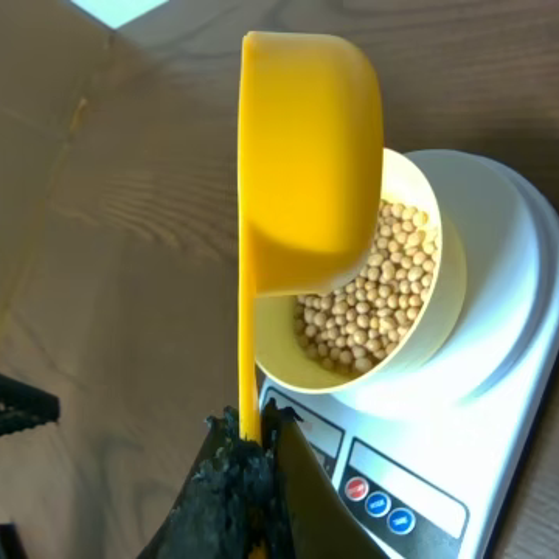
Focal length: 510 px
> How much reach is still needed along the approach axis to get level with the yellow scoop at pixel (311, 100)?
(A) 0.024 meters
(B) 0.036 meters
(C) 0.055 meters
B
> Does the pale yellow bowl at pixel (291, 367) lie on the left-hand or right-hand side of the gripper?
(A) left
(B) right
B
> How far left or right should I steer the arm to line up with the white scale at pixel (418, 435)?
(A) right 0.084 meters
(B) left 0.084 meters
A
> How should I move, left or right, to get my gripper in line with the yellow scoop?
(A) left
(B) right
B
> How much do I need to move up or down, in my own frame, to center the gripper on the yellow scoop?
(A) down 0.061 meters
(B) up 0.061 meters
B
> Teleop check — nudging the hand 0.096 meters forward, would it still be short of the pale yellow bowl?
(A) No
(B) Yes
B
> How far is it, along the gripper's heading, from the fingertips to the white scale?
(A) 0.251 meters
(B) 0.114 meters
B
